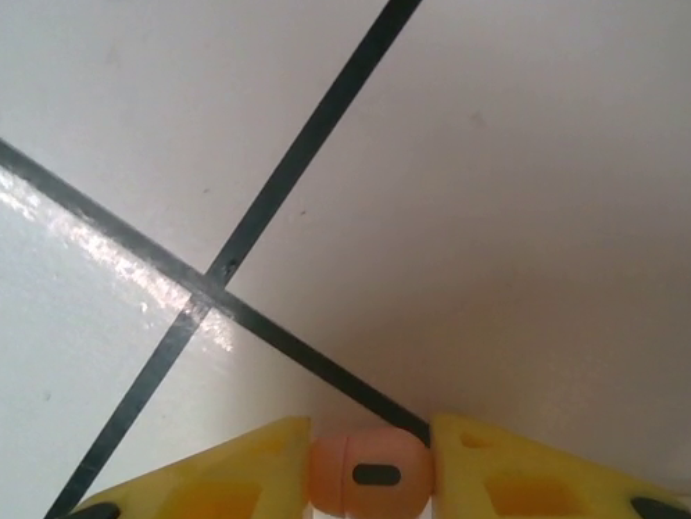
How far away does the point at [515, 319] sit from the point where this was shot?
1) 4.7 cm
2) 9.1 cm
2)
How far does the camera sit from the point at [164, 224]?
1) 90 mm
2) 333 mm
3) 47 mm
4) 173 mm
1)
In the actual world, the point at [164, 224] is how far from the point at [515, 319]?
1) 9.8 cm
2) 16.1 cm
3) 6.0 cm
3)
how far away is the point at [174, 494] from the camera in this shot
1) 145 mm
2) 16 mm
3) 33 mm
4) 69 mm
4)
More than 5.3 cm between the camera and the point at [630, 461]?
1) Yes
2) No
1)
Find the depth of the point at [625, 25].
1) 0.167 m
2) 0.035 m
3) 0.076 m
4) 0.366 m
3)
